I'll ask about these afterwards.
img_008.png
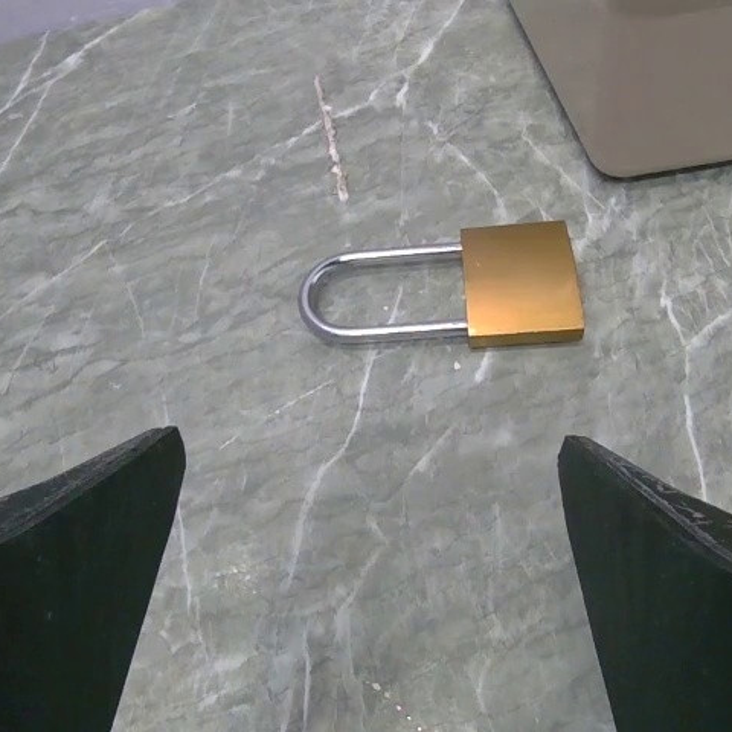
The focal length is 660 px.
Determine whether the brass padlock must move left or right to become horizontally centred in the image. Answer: Left.
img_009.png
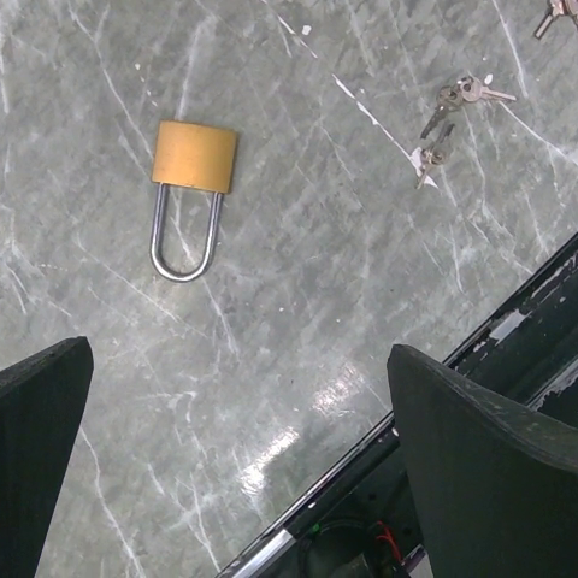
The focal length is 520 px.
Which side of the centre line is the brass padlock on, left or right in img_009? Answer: Left.
